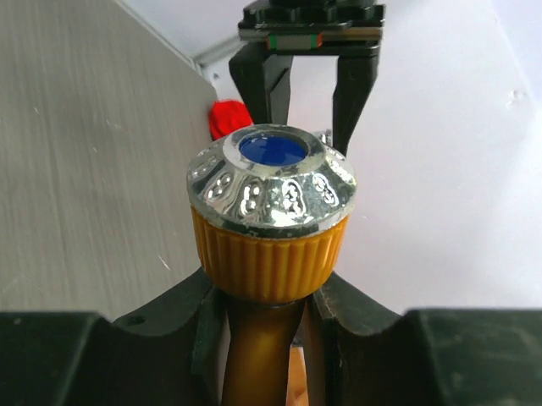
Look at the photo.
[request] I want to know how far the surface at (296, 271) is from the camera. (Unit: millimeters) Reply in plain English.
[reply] Depth: 79 millimetres.
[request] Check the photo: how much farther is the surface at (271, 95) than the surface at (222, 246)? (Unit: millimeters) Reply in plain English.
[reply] Estimated 150 millimetres.
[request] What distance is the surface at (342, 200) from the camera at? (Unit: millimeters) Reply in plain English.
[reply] Somewhere near 76 millimetres.
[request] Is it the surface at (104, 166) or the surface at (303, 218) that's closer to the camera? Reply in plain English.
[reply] It looks like the surface at (303, 218) is nearer.
